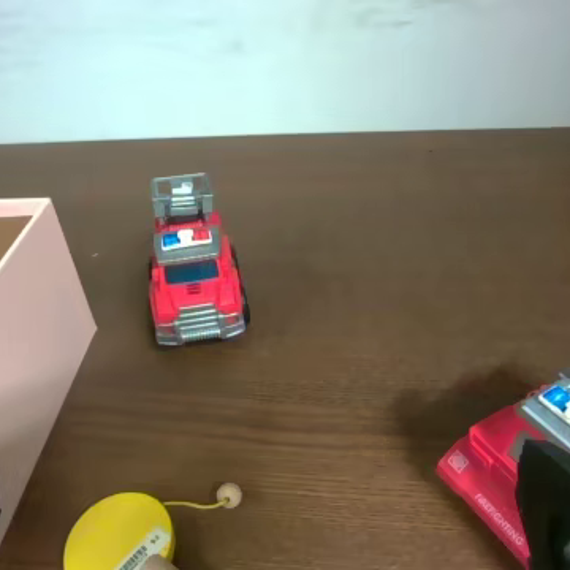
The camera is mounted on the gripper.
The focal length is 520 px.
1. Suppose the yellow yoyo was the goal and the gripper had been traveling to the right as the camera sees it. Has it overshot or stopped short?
overshot
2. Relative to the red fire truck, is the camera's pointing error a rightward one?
yes
